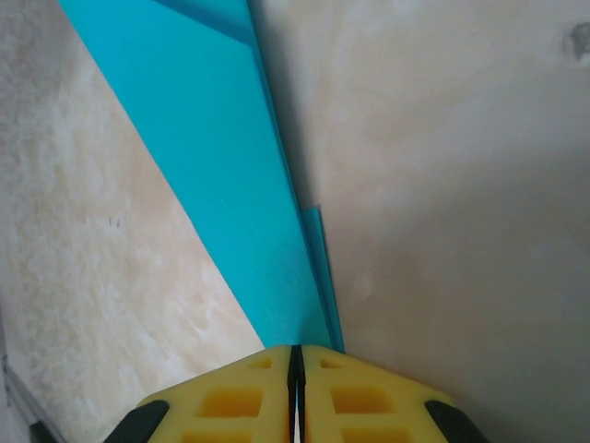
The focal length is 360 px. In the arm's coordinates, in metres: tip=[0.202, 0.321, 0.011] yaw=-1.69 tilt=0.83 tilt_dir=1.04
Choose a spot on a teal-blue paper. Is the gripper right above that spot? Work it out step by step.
Teal-blue paper: at (185, 80)
Going straight down, the gripper lands at: (308, 357)
Offset right in the image: about -0.032 m
Offset up in the image: about 0.073 m
Image right, in the arm's axes = (cos(yaw), sin(yaw)) = (cos(-1.69), sin(-1.69)) = (-0.119, -0.993)
Image up, in the arm's axes = (-sin(yaw), cos(yaw)) = (0.993, -0.119)
Move = offset right * image right + offset up * image up = -0.032 * (-0.119, -0.993) + 0.073 * (0.993, -0.119) = (0.076, 0.023) m
New position = tip + move = (0.202, 0.321) + (0.076, 0.023) = (0.278, 0.344) m
Length of the move = sqrt(0.076^2 + 0.023^2) = 0.079 m
Lined up (within 0.02 m)? 0.079 >= 0.02, so no
